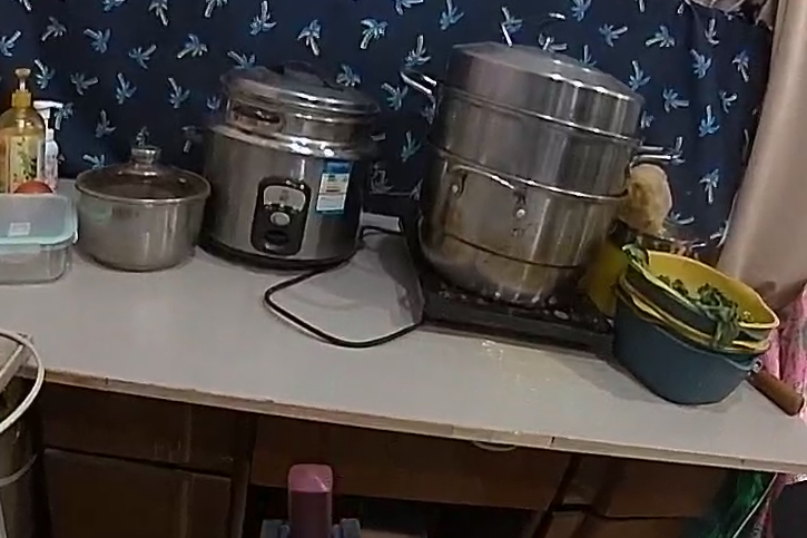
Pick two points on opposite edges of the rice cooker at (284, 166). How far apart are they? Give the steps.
Real size ≈ 22.7 cm
Opposite edges: (206, 152), (366, 182)
Apparent size = √((366 - 206)² + (182 - 152)²) = 163 px
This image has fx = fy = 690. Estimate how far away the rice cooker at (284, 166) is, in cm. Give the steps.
Distance from the camera = focal length × real size / apparent size = 690 × 22.7 / 163 = 96.1 cm
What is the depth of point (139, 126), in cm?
116.2
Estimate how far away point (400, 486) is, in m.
0.87
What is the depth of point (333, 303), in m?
0.91
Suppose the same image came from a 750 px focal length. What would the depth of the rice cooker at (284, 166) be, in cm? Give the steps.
Distance from the camera = focal length × real size / apparent size = 750 × 22.7 / 163 = 104.4 cm
